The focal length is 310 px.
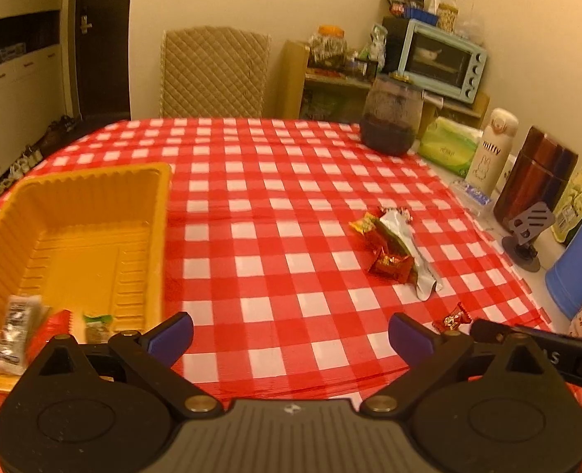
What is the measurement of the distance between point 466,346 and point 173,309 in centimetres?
25.0

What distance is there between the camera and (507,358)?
6.7 centimetres

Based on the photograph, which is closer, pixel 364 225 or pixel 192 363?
pixel 192 363

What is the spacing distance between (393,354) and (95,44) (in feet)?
11.21

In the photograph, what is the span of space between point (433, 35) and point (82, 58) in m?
3.10

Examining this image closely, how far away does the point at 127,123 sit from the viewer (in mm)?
597

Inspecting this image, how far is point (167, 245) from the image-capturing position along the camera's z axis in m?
0.33

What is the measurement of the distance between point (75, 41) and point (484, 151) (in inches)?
135.45

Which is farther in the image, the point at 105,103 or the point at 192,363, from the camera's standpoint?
the point at 105,103

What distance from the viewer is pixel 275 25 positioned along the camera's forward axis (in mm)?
1159

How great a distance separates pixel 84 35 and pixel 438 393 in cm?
351.7

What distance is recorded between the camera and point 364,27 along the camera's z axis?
1.21m

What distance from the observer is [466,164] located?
1.982ft

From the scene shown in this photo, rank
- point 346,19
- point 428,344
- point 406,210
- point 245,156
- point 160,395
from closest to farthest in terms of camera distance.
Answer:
point 160,395
point 428,344
point 406,210
point 245,156
point 346,19

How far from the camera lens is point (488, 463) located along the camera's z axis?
3.5 cm

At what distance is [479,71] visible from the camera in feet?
3.59

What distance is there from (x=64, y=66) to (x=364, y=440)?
11.297 ft

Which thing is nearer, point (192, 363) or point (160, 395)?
point (160, 395)

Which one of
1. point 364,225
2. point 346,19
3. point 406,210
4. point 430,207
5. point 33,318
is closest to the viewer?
point 33,318

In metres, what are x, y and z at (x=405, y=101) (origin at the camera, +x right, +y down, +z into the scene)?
(0.231, -0.273, 0.550)

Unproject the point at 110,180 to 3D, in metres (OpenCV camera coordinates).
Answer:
(-0.213, -0.066, 0.316)

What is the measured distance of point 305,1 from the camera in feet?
3.62

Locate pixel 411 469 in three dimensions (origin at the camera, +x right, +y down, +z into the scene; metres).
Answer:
(0.021, 0.040, 0.039)
